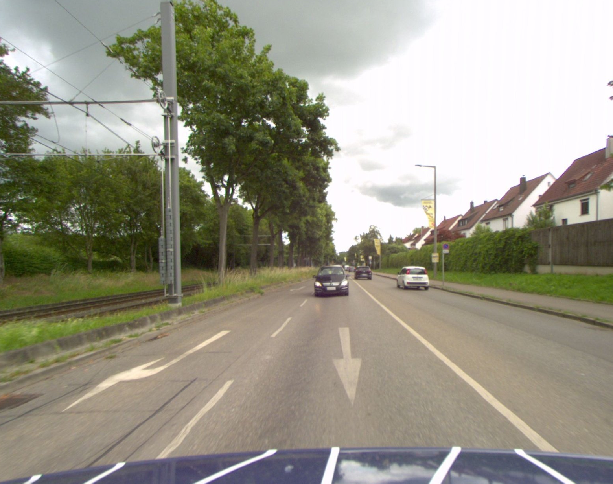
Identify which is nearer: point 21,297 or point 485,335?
point 485,335

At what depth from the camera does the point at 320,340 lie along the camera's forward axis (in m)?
7.93

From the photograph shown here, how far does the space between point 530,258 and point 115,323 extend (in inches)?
847

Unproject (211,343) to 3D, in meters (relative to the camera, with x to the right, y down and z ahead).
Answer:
(-2.10, 2.32, 8.17)

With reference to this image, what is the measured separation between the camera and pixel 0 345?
6031 millimetres

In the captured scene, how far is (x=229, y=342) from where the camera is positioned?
824 centimetres

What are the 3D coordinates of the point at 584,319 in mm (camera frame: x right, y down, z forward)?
(8195, 2265, 9667)

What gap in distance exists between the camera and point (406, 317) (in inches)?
434

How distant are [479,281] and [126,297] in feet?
78.8

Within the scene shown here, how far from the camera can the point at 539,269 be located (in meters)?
19.9

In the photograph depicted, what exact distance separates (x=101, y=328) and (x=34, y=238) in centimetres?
2480

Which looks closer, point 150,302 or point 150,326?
point 150,326

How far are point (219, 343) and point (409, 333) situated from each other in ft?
14.9

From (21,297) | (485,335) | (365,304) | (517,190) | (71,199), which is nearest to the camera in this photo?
(485,335)

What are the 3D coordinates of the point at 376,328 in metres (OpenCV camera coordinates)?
(1.96, 2.37, 9.51)

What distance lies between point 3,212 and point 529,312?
24846 millimetres

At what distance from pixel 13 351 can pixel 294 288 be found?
21.9 m

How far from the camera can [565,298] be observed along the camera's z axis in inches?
538

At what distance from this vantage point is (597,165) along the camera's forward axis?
33.4 metres

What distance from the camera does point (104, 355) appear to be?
7.00 metres

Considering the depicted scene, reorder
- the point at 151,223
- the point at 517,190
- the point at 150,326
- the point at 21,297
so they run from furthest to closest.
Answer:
the point at 517,190
the point at 151,223
the point at 21,297
the point at 150,326

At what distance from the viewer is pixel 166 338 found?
30.1 ft

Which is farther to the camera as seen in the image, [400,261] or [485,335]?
[400,261]
